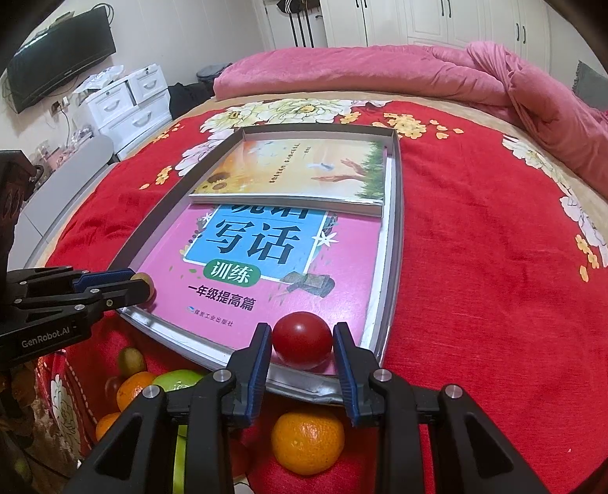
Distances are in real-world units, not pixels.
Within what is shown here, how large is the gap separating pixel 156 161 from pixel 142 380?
0.390 meters

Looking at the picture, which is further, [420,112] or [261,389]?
[420,112]

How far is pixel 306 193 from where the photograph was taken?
21.6cm

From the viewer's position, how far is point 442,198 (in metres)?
0.201

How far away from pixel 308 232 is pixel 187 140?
0.369 metres

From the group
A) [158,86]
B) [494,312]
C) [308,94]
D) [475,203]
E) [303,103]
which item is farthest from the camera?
[158,86]

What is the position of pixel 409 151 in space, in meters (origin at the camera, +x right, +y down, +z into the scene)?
(0.133, -0.124, 0.267)

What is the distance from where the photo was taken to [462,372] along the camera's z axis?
0.104 m

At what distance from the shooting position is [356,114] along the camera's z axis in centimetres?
35.4

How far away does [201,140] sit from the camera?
0.382m

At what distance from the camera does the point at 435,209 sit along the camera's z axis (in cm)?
19.3

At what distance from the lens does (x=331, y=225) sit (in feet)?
0.654

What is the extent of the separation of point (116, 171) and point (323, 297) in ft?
1.736

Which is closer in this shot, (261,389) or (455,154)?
(261,389)

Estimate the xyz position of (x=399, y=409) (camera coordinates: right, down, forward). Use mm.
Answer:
(28, 46, 53)

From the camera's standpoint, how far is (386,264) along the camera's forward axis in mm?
161

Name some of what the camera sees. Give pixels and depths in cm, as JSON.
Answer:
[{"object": "glossy red fruit", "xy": [302, 337], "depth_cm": 9.9}]

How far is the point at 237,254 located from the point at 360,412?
0.157 metres
